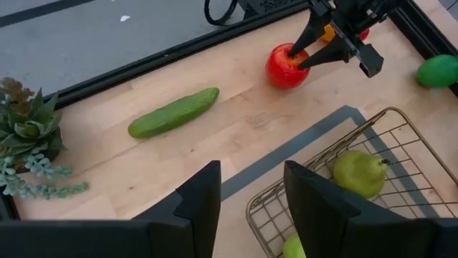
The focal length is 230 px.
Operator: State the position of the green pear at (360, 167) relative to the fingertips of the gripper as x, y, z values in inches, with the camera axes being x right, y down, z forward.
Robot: [7.6, 1.5, 9.8]
